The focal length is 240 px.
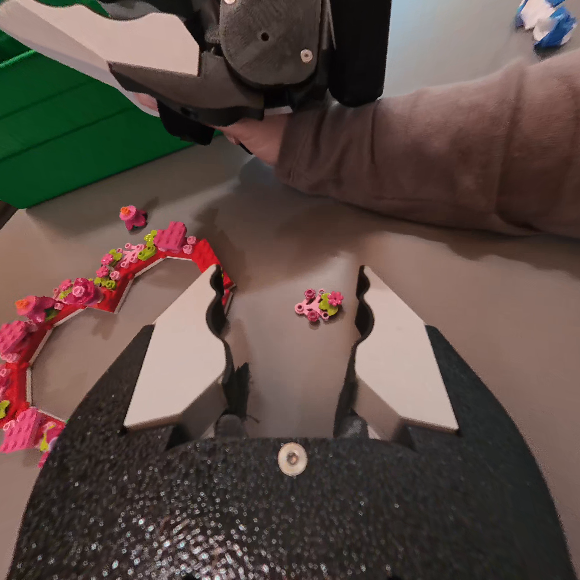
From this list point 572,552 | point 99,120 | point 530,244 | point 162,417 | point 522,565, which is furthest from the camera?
point 99,120

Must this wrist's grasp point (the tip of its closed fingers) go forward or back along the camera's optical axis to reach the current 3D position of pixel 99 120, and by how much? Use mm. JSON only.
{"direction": "forward", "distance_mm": 65}

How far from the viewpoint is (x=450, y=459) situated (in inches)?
2.10

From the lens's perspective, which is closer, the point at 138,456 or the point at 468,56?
the point at 138,456

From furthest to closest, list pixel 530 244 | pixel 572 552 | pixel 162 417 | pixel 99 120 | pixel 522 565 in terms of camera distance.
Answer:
pixel 99 120 > pixel 530 244 > pixel 572 552 > pixel 162 417 > pixel 522 565

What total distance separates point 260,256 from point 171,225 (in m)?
0.076

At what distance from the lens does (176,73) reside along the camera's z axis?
11.5 centimetres

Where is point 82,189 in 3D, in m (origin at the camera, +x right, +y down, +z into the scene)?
(-0.232, -0.113, 0.272)

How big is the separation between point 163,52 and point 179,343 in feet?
0.443

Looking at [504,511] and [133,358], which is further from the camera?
[133,358]

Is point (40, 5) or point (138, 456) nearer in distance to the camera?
point (138, 456)

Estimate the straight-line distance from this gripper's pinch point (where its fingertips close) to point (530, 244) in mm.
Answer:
152

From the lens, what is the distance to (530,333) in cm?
13.5

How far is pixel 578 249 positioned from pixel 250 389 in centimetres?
21.7

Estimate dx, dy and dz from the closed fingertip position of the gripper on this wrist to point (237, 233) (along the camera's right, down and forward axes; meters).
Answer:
(-0.044, -0.032, 0.052)

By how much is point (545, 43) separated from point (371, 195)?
0.763ft

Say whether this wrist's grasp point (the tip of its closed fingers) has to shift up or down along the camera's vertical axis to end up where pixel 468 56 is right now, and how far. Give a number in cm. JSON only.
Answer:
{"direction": "up", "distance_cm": 20.4}

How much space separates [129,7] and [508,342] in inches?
10.79

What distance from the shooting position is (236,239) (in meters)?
0.203

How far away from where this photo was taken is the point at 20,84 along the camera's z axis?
182 millimetres

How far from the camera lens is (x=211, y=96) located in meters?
0.118

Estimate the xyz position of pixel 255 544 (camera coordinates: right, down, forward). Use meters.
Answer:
(-0.006, 0.041, 0.039)

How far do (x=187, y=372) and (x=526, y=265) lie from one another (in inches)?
7.71

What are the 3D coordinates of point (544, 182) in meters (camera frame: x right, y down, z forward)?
(0.128, -0.054, 0.122)

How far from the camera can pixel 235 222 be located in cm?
21.0

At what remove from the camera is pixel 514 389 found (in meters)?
0.127

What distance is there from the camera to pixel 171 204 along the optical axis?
0.234m
